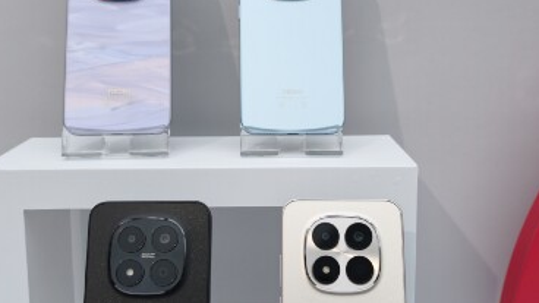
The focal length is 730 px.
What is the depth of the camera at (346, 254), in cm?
45.8
